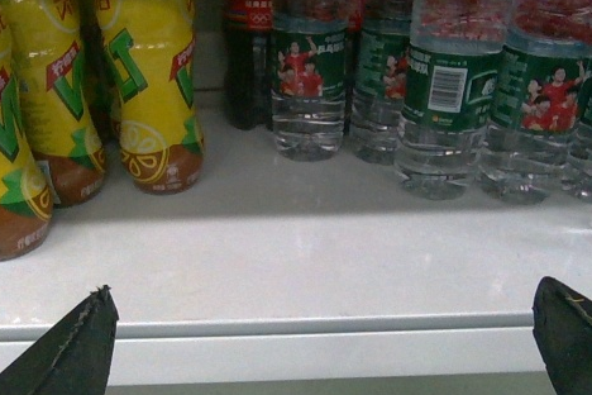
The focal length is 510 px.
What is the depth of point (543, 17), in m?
0.324
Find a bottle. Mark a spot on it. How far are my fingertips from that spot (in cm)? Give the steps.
Where the fingertips would meet: pixel (323, 315), depth ≈ 10.0 cm
Bottle: pixel (462, 1), depth ≈ 32.6 cm
Ahead = object depth - fingertip depth = 32.6 - 10.0 = 22.6 cm
Right of the fingertips ≈ 11.0 cm
Down from the fingertips ≈ -15.2 cm
Distance = sqrt(ahead^2 + right^2 + down^2) = sqrt(22.6^2 + 11.0^2 + (-15.2)^2) = 29.4 cm
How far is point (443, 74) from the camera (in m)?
0.346
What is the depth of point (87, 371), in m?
0.084
